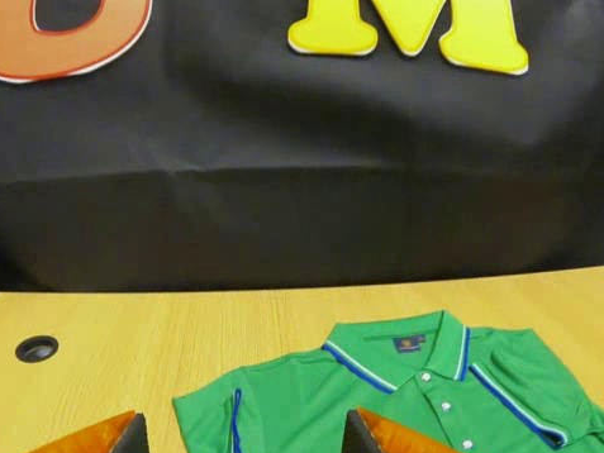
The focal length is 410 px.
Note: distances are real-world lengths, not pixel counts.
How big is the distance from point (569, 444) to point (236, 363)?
1.112ft

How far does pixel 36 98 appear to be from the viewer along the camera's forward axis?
40.5cm

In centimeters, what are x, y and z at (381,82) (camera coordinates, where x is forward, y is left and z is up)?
(47.2, -10.3, 20.4)

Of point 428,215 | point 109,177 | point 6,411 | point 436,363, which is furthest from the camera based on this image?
point 428,215

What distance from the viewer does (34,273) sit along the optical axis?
0.489 m

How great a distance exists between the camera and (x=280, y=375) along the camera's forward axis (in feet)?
1.174

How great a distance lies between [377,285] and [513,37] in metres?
0.464

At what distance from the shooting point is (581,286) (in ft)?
1.853

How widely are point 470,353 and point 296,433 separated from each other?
22.3 centimetres

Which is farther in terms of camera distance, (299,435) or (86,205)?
(86,205)

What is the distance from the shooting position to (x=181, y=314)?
0.470m

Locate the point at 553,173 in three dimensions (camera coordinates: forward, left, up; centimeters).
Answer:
(55.9, -40.8, 10.4)

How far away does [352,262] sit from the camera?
1.837ft

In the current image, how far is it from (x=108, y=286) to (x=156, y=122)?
26.9cm

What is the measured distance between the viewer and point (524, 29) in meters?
0.466

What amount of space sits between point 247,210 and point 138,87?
8.74 inches

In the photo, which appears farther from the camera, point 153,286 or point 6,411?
point 153,286

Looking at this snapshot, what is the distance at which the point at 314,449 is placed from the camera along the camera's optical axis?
0.258 m

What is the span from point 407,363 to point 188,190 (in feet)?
1.120

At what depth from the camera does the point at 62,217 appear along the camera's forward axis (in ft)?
1.532

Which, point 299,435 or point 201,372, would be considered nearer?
point 299,435

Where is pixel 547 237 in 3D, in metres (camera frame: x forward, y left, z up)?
(0.599, -0.419, -0.011)

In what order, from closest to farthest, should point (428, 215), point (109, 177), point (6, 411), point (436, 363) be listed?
point (6, 411)
point (436, 363)
point (109, 177)
point (428, 215)
